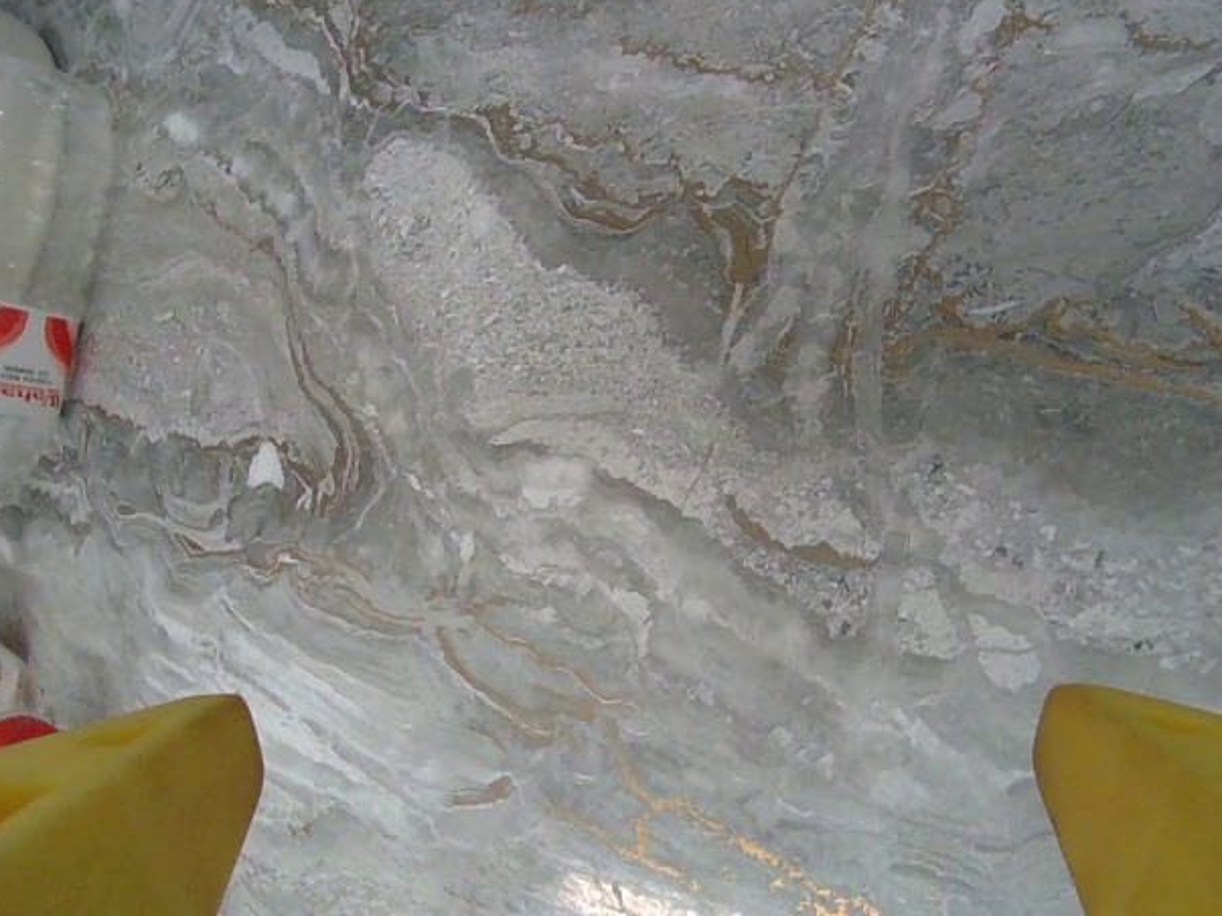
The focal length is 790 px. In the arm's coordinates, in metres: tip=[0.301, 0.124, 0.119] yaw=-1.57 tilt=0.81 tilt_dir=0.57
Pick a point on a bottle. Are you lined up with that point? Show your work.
Bottle: pixel (51, 120)
Where the gripper would land if it went straight down: (871, 665)
Gap right in the picture ≈ -0.347 m
Gap up in the picture ≈ 0.238 m
Picture right, in the arm's axes = (cos(yaw), sin(yaw)) = (cos(-1.57), sin(-1.57)) = (0.001, -1.000)
Picture up, in the arm's axes = (-sin(yaw), cos(yaw)) = (1.000, 0.001)
Move = gap right × picture right + gap up × picture up = -0.347 × (0.001, -1.000) + 0.238 × (1.000, 0.001) = (0.238, 0.347) m
New position = tip + move = (0.301, 0.124) + (0.238, 0.347) = (0.539, 0.471) m
Length of the move = √(0.238² + 0.347²) = 0.421 m
Lined up (within 0.02 m)? 0.421 ≥ 0.02, so no
